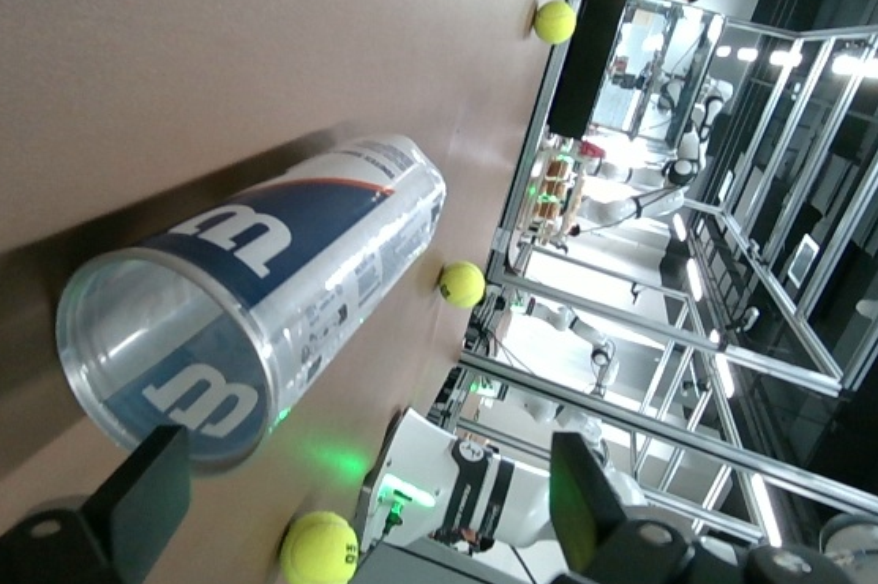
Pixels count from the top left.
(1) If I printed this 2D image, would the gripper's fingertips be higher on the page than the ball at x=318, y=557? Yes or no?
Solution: Yes.
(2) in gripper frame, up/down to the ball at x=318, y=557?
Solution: 0.230 meters down.
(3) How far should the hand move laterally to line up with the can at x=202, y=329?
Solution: 0.060 meters to the left, more or less.
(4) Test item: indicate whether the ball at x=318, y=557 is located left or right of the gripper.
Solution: Looks like left.
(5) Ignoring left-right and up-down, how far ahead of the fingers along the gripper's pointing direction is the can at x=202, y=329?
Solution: The can at x=202, y=329: 0.047 meters.
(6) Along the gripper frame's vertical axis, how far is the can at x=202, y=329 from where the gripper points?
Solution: Shift 0.026 meters up to line up.
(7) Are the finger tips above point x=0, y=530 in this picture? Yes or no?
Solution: Yes.
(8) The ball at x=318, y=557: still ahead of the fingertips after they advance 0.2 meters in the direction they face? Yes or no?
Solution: yes
